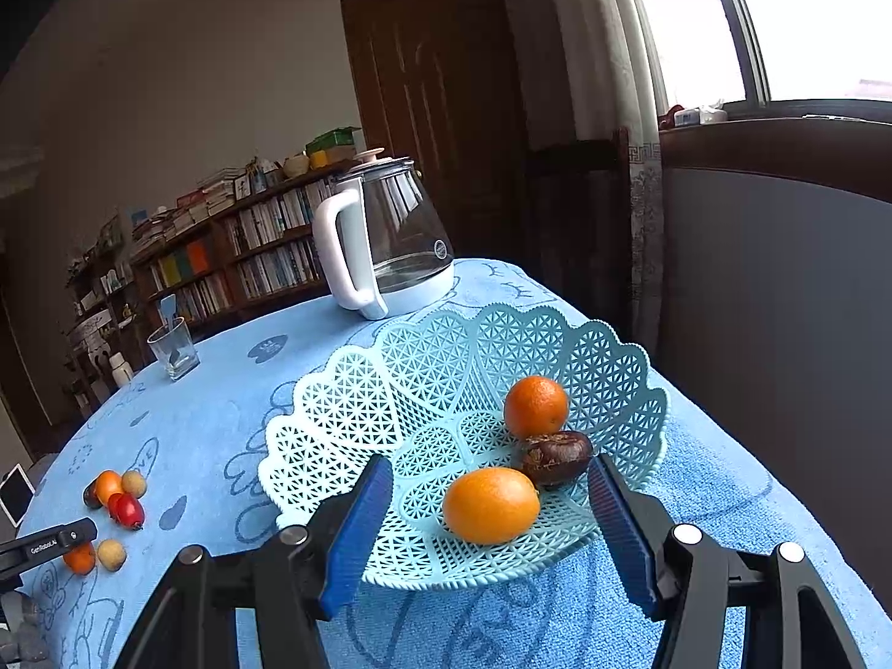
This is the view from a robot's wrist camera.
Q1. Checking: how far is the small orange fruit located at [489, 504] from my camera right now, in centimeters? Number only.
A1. 15.4

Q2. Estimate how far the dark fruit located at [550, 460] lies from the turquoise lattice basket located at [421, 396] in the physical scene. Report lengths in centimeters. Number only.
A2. 12.6

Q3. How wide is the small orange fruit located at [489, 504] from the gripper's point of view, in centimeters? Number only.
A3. 4.3

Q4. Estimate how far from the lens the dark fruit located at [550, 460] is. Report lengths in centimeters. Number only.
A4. 17.4

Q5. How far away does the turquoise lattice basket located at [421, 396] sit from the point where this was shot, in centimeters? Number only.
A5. 27.0

